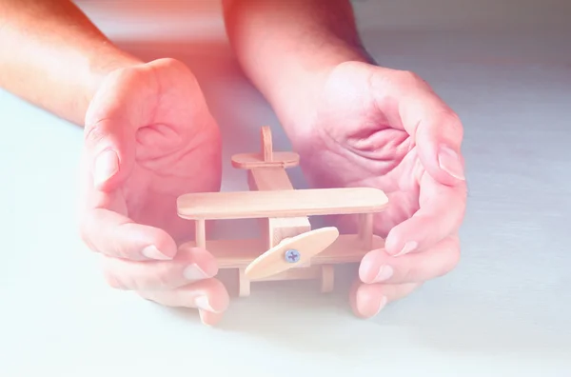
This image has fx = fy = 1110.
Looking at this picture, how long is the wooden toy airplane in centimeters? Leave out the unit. 11.8
